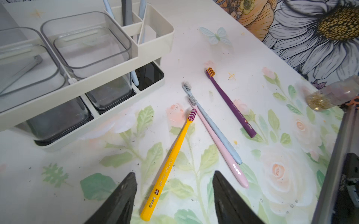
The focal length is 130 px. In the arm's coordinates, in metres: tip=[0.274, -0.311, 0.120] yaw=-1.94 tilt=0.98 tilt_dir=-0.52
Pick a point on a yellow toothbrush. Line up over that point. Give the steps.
Yellow toothbrush: pixel (169, 165)
Going straight down, the gripper lands at: (160, 180)
Offset right in the picture ≈ 0.014 m
Offset up in the picture ≈ 0.020 m
Picture right, in the arm's axes = (cos(yaw), sin(yaw)) = (cos(-1.94), sin(-1.94)) = (-0.361, -0.933)
Picture up, in the arm's axes = (-sin(yaw), cos(yaw)) = (0.933, -0.361)
Move = offset right × picture right + offset up × picture up = 0.014 × (-0.361, -0.933) + 0.020 × (0.933, -0.361) = (0.014, -0.020) m
New position = tip + move = (0.274, -0.311) + (0.014, -0.020) = (0.288, -0.331) m
Length of the move = √(0.014² + (-0.020)²) = 0.024 m
Lined up already (within 0.02 m)? 0.024 ≥ 0.02, so no
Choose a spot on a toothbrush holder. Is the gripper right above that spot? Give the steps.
Toothbrush holder: pixel (155, 48)
Going straight down, the gripper lands at: (160, 180)
Offset right in the picture ≈ -0.025 m
Offset up in the picture ≈ 0.152 m
Picture right, in the arm's axes = (cos(yaw), sin(yaw)) = (cos(-1.94), sin(-1.94)) = (-0.361, -0.933)
Picture up, in the arm's axes = (-sin(yaw), cos(yaw)) = (0.933, -0.361)
Move = offset right × picture right + offset up × picture up = -0.025 × (-0.361, -0.933) + 0.152 × (0.933, -0.361) = (0.151, -0.032) m
New position = tip + move = (0.274, -0.311) + (0.151, -0.032) = (0.425, -0.343) m
Length of the move = √(0.151² + (-0.032)²) = 0.154 m
Lined up (within 0.02 m)? 0.154 ≥ 0.02, so no
